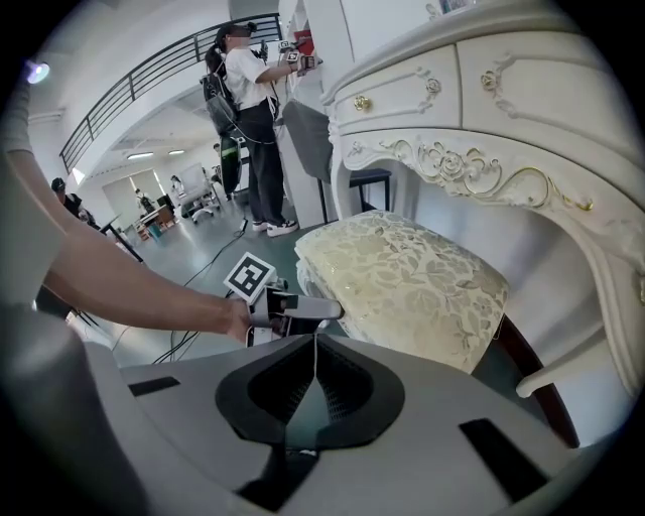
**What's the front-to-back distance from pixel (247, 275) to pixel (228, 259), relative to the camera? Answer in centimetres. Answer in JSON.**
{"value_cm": 91.8}

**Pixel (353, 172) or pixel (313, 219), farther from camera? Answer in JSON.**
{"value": "pixel (313, 219)"}

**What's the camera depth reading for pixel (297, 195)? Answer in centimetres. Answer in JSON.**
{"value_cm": 107.6}

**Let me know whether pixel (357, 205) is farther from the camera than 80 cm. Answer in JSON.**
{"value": true}

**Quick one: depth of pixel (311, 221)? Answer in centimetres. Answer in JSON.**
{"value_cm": 122.9}

